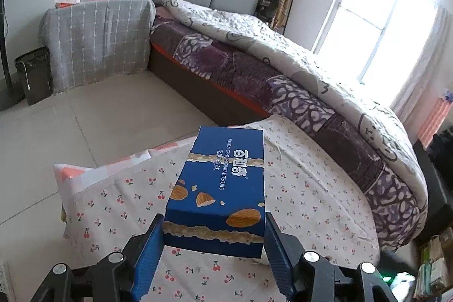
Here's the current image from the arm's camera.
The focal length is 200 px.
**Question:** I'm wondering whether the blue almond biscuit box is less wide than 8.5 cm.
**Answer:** yes

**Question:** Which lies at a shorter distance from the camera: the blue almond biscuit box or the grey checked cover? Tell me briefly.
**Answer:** The blue almond biscuit box is nearer.

